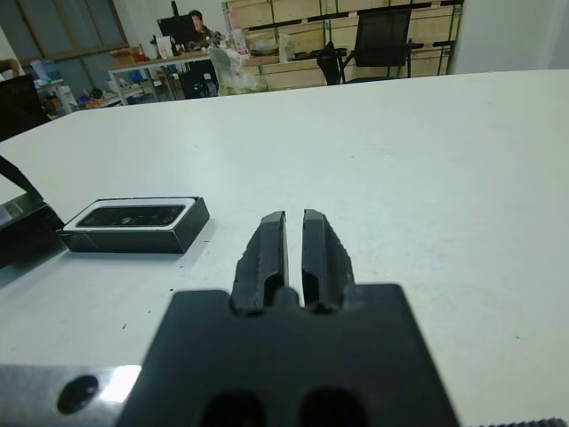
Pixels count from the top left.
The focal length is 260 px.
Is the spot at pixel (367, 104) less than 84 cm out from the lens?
Yes

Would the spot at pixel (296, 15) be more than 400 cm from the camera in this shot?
No

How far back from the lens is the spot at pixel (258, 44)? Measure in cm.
Roughly 258.0 cm.

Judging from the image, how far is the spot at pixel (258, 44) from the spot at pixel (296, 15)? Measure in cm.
They're about 46.6 cm apart.

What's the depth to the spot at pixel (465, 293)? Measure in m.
About 0.154 m from the camera.

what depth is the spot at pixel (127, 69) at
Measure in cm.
I'd estimate 312.1 cm.

